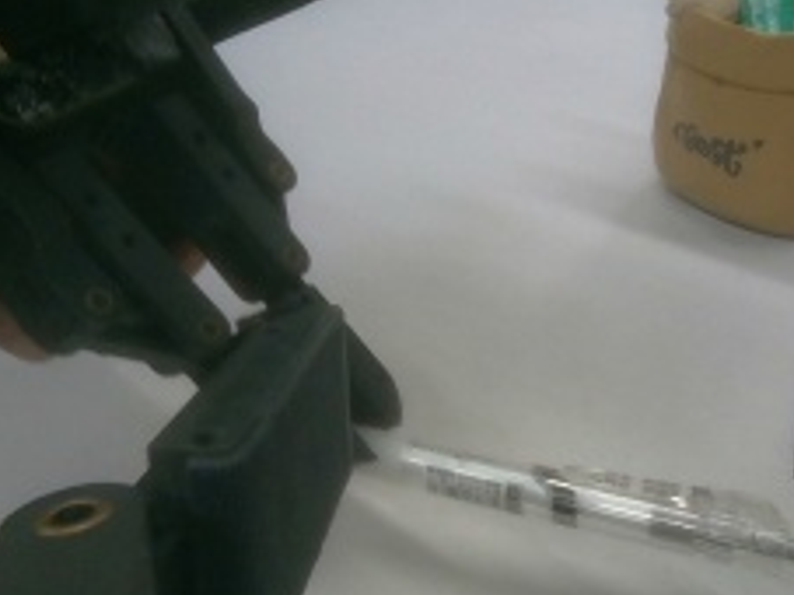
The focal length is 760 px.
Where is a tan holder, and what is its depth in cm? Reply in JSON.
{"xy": [771, 103], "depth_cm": 24.4}
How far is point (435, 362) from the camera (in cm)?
25.3
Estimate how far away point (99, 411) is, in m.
0.256
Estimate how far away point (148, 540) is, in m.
0.062
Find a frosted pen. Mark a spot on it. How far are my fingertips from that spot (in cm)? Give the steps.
Where the fingertips would meet: at (566, 349), depth ≈ 11.2 cm
Frosted pen: at (722, 523), depth ≈ 16.5 cm
Forward = object depth - fingertip depth = 16.5 - 11.2 = 5.3 cm
Right of the fingertips ≈ 3.8 cm
Down from the fingertips ≈ 4.1 cm
Total distance = √(forward² + right² + down²) = √(5.3² + 3.8² + 4.1²) = 7.7 cm
